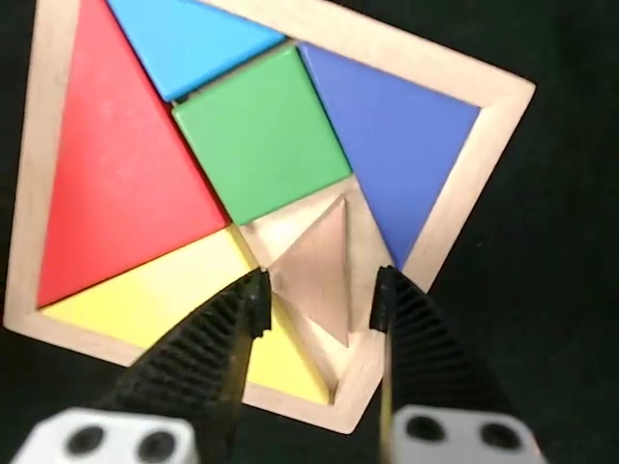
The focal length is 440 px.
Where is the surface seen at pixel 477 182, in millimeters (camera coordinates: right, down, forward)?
(47, -12, 120)

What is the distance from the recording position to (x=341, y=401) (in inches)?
5.76

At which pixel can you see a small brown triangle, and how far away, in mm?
[314, 275], 128 mm

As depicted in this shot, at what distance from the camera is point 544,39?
0.357ft

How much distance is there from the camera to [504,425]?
7.6 centimetres

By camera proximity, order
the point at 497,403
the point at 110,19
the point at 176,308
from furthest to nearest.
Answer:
1. the point at 176,308
2. the point at 110,19
3. the point at 497,403

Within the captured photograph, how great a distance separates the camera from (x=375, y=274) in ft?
0.43

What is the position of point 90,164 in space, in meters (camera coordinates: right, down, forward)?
(-0.059, -0.017, 0.121)

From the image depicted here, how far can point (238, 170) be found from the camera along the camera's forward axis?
118mm

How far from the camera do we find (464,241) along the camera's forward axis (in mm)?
129

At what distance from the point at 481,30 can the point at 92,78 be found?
99mm

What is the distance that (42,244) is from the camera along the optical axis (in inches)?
5.16

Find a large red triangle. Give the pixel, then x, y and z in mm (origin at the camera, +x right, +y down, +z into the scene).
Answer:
(127,185), at (-49, -11, 122)

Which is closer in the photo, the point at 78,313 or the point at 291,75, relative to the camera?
the point at 291,75

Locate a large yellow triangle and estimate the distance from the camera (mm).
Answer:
[165,301], 136 mm

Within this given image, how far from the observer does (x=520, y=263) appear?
0.430 feet

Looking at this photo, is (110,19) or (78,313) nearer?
(110,19)

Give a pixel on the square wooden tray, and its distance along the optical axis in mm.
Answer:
(34,193), 126 mm

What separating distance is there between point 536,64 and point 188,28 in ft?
0.29

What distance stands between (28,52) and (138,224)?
0.178 feet

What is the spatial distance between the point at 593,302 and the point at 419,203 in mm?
64

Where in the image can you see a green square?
(262, 135)

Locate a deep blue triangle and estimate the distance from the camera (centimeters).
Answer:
[406,145], 11.7 centimeters
